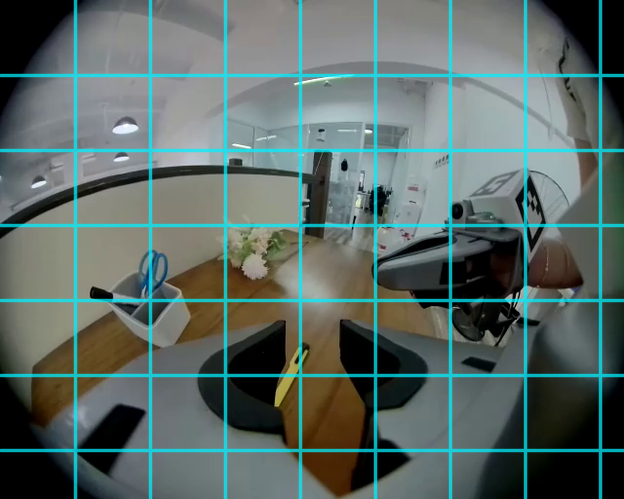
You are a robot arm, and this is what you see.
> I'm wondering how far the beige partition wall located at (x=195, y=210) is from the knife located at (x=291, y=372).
It comes to 45.3 centimeters.
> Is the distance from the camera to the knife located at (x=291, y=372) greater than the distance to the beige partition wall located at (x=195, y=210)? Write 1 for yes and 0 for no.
0
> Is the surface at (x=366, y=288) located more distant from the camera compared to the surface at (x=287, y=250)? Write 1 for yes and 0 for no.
0
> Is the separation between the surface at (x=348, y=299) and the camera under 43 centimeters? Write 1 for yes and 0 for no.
1
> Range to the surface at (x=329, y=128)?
Close to 267.1 centimeters.
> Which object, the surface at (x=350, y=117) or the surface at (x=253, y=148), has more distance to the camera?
I think the surface at (x=253, y=148).
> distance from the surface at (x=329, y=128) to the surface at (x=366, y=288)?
About 358.7 centimeters apart.
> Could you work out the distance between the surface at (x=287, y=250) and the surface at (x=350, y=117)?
They're about 338.0 centimeters apart.
